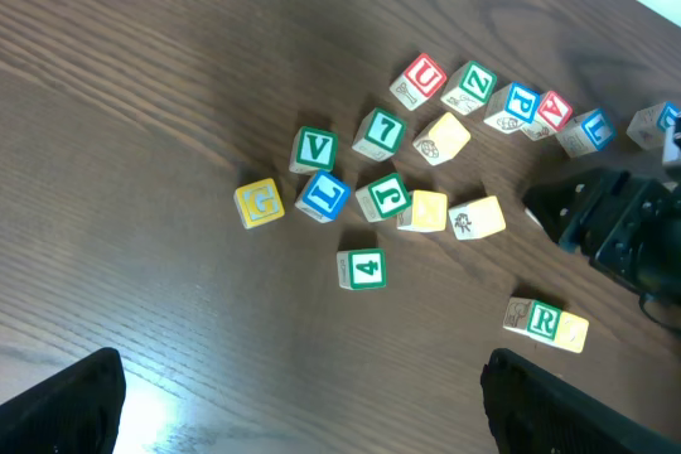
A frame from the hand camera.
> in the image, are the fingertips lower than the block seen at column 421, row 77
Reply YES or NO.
YES
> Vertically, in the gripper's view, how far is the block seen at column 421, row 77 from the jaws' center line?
up by 3.4 centimetres
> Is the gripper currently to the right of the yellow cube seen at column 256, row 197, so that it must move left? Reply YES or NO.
YES
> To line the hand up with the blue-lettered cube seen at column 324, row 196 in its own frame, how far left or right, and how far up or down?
right by 1.9 centimetres, down by 4.6 centimetres
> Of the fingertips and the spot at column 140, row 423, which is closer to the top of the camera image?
the fingertips
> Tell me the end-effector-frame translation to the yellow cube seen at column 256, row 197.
left by 3.3 centimetres, down by 4.3 centimetres, forward by 21.5 centimetres
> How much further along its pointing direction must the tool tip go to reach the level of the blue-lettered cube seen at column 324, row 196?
about 22.6 centimetres
